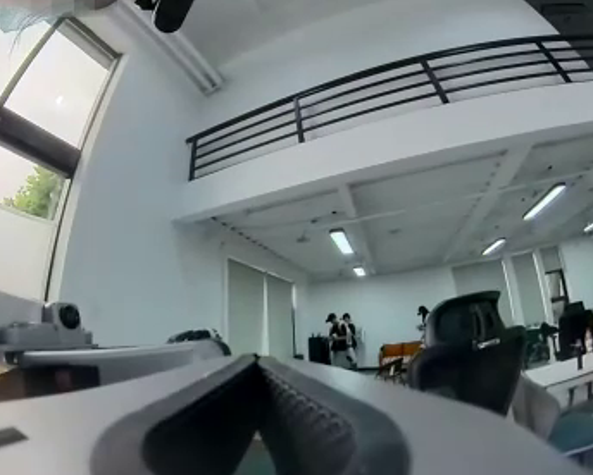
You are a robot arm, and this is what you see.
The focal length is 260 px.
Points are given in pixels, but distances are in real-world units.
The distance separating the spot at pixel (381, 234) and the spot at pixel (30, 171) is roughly 4.71 m.
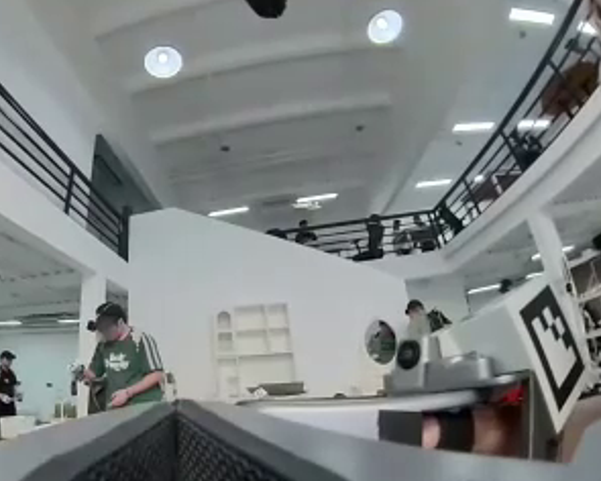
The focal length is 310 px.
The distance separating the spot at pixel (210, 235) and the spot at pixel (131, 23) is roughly 3.34 m.
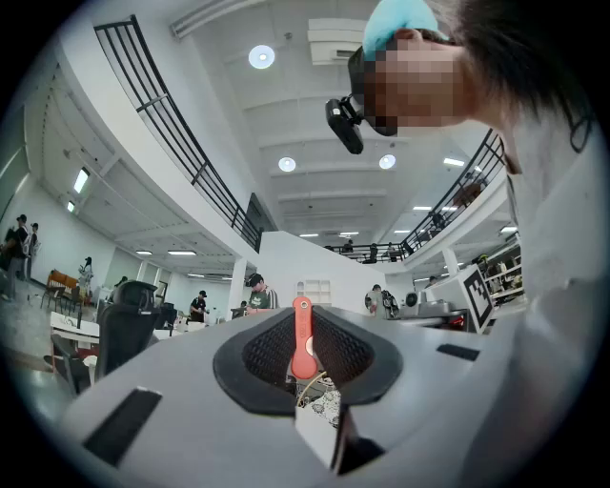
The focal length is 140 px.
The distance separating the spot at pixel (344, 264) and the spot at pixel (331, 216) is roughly 3.29 m.
